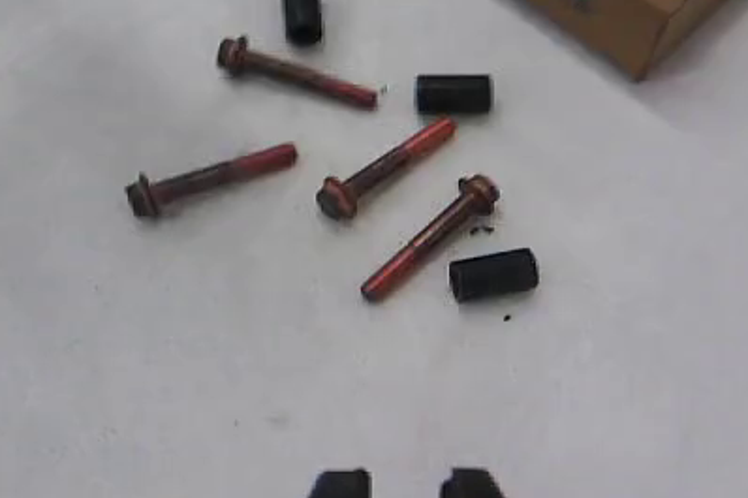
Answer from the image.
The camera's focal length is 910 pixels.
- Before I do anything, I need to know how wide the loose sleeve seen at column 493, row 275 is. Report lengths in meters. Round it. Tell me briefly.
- The breadth of the loose sleeve seen at column 493, row 275 is about 0.02 m.
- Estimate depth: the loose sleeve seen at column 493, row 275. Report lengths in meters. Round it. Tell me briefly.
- The loose sleeve seen at column 493, row 275 is at a depth of 0.38 m.
